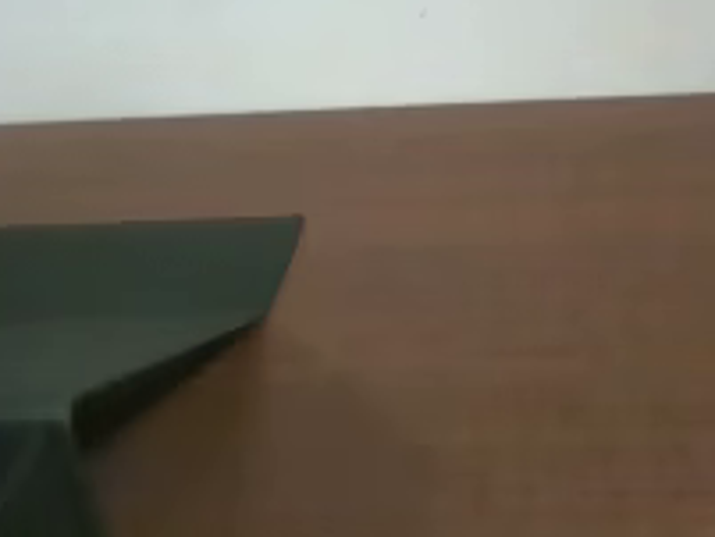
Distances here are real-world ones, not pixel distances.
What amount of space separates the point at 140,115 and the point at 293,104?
0.091 m

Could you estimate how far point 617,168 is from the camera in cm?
55.4

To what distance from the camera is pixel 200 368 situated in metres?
0.460

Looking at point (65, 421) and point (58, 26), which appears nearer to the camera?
point (65, 421)

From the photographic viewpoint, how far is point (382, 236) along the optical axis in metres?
0.527

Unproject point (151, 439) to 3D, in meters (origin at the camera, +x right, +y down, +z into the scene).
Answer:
(-0.074, 0.061, 0.429)

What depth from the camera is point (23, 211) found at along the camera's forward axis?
0.589 metres

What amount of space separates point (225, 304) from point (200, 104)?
0.214m

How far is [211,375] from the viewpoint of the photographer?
1.498ft

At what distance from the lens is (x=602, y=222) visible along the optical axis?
20.31 inches

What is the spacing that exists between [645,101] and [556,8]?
70mm

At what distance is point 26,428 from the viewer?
29.7 cm

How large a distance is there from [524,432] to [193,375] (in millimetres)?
134

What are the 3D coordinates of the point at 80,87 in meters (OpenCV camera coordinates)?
(-0.158, -0.105, 0.675)

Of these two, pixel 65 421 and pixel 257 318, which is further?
pixel 257 318

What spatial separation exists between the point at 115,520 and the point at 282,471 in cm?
5.8

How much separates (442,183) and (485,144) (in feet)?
0.145

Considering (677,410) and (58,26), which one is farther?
(58,26)

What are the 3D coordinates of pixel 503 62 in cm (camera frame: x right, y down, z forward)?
(8.1, -11.4, 62.7)

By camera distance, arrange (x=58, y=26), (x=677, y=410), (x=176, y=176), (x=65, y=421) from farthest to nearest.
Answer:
(x=58, y=26) > (x=176, y=176) > (x=677, y=410) > (x=65, y=421)

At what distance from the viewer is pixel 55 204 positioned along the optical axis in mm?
593

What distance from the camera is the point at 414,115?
635mm

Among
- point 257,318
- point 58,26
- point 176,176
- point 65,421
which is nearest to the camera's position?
point 65,421
